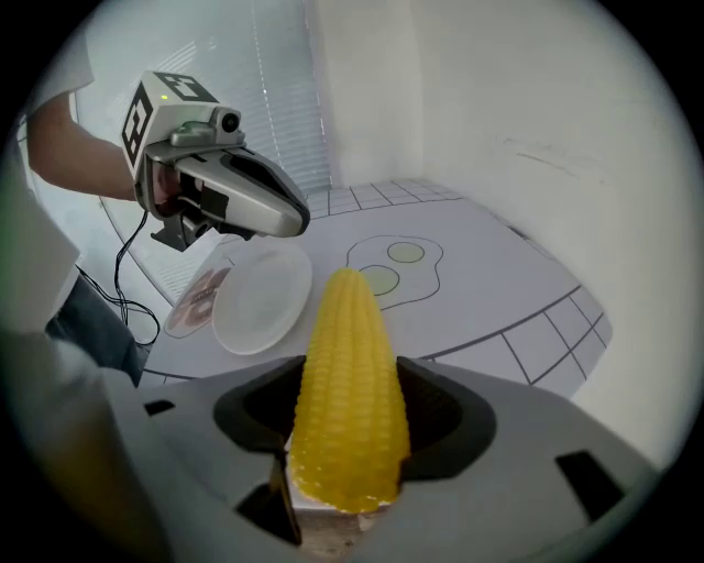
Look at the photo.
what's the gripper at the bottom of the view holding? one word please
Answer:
corn
Which is further into the scene, point (483, 223) or point (420, 343)? Tell me briefly.
Answer:
That would be point (483, 223).
How far apart, point to point, are point (292, 207) and the plate at (261, 296)? Tell me briefly.
Answer:
That's roughly 11.4 centimeters.
Which is at a greater distance from the camera, point (240, 251) or point (479, 249)? Tell me briefly.
Answer:
Point (240, 251), I'd say.
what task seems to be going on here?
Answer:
someone seems to be using hand-held grippers to move a piece of toy food around a table.
which of the plate at (261, 296) and point (262, 197) does the camera see from farther away
Tell me briefly.
Answer:
That would be the plate at (261, 296).
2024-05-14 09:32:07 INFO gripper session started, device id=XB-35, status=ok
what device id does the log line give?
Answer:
the device id in the log is XB-35.
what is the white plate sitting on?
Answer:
the white table
